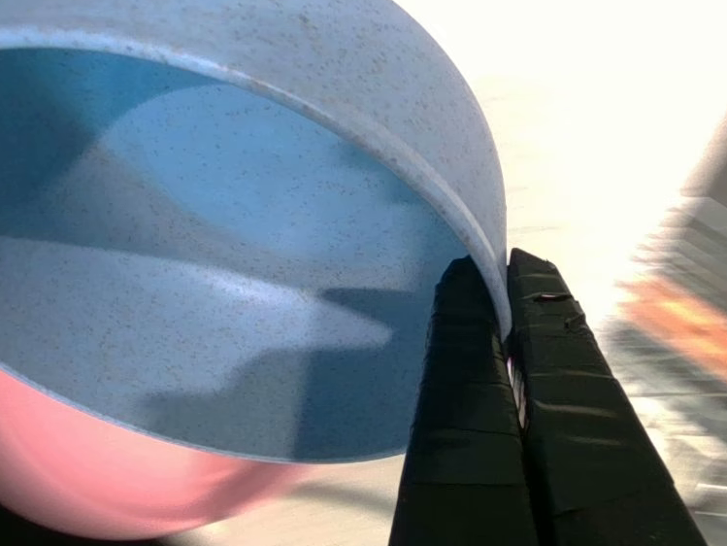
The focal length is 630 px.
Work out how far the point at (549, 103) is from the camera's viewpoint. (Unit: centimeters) about 29.3 cm
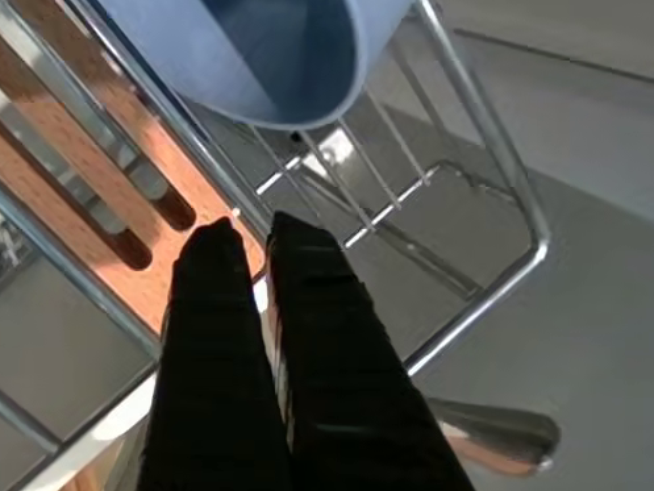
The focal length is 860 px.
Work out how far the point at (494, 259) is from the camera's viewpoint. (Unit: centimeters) about 31.1 cm
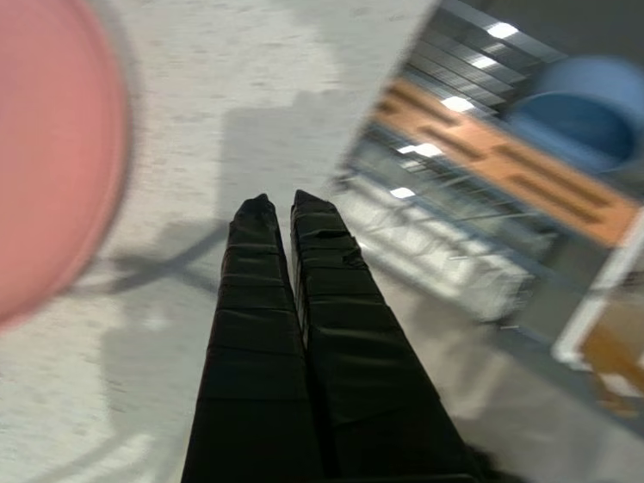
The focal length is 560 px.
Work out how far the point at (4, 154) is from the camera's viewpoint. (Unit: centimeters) about 25.6 cm
